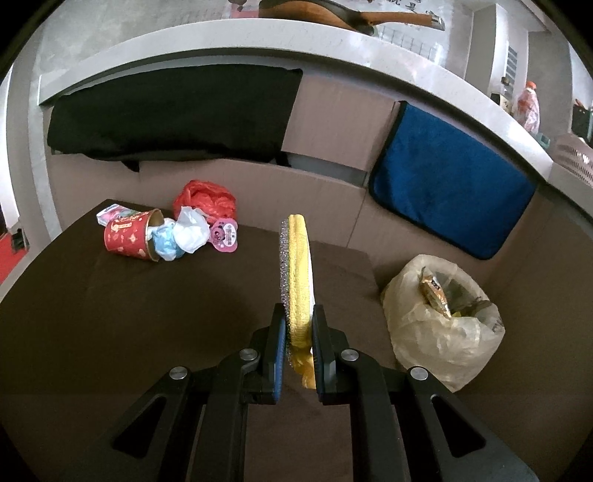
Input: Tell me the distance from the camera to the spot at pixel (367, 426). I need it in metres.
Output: 0.043
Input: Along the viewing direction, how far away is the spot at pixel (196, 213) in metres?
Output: 0.287
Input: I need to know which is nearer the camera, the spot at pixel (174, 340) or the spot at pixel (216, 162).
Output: spot at pixel (174, 340)
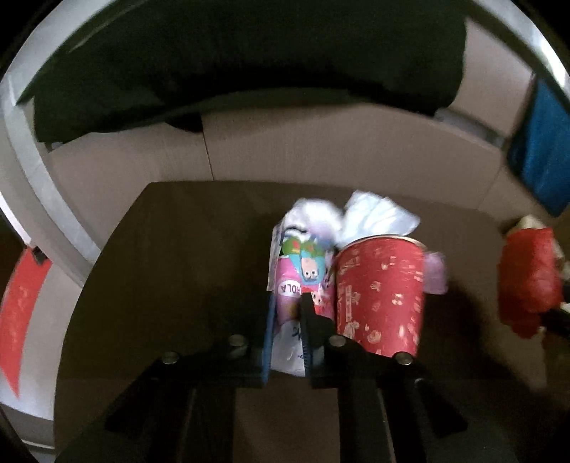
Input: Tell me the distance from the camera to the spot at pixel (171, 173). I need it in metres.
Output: 0.294
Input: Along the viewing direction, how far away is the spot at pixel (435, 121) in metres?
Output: 0.194
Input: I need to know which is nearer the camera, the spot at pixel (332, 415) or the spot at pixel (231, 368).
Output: spot at pixel (231, 368)
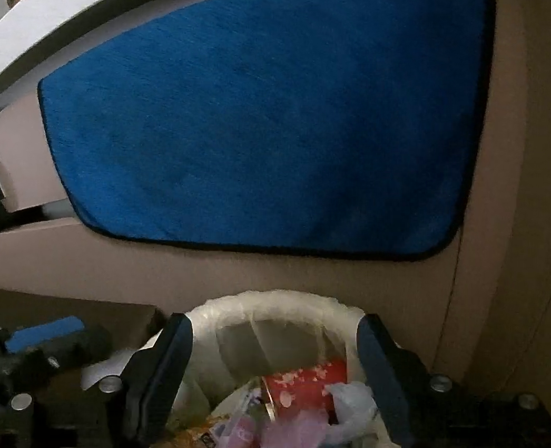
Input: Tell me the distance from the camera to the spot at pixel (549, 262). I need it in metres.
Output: 0.166
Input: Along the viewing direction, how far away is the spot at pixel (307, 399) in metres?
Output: 0.251
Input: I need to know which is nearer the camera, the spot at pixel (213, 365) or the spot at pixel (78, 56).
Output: spot at pixel (78, 56)
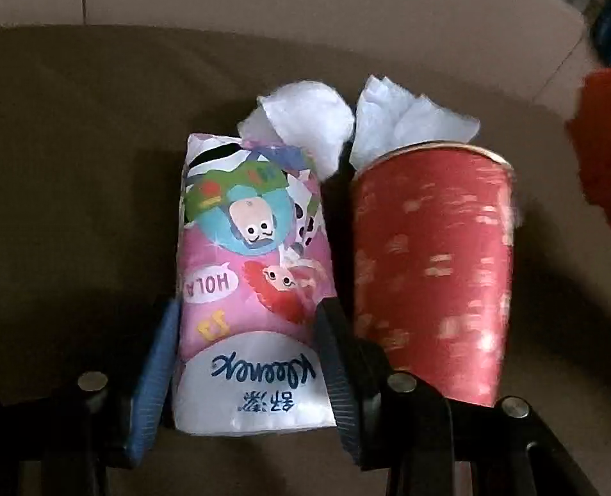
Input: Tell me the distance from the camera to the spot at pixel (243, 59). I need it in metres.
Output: 0.224
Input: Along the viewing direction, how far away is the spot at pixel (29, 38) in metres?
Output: 0.175
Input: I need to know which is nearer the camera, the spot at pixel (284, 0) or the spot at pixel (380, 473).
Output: spot at pixel (380, 473)
